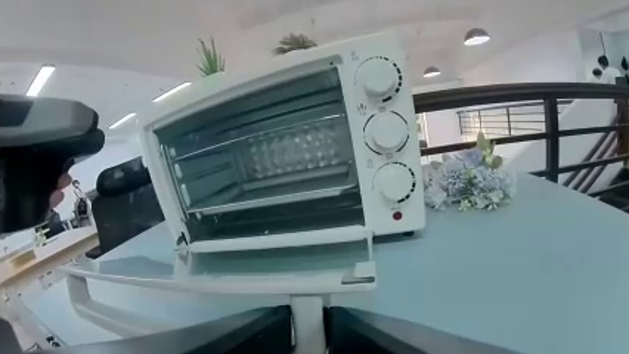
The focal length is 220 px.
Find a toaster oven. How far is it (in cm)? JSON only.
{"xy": [297, 152], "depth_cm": 53.5}
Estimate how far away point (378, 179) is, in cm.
26.8
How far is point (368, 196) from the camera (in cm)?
28.2
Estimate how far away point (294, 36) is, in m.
0.334
